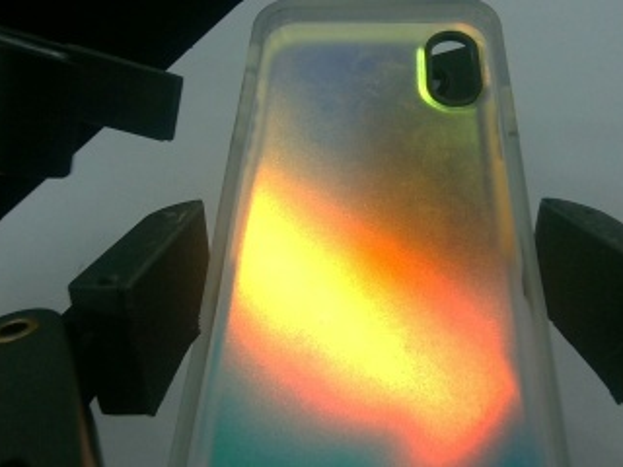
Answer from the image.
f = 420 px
From where this photo was taken, how far away is pixel 145,267? Use a full sentence. The distance from the camera to pixel 145,267 comes out to 70 millimeters.
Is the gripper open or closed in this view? The gripper is open, with its jaws spread apart on either side of the phone case.
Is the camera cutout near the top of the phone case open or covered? The camera cutout is open.
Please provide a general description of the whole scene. A translucent phone case with an iridescent sheen of yellow, orange, pink and teal appears in the centre, against a plain grey background. Dark gripper jaws are visible to its left and right. Further dark parts extend into the upper left corner of the view.
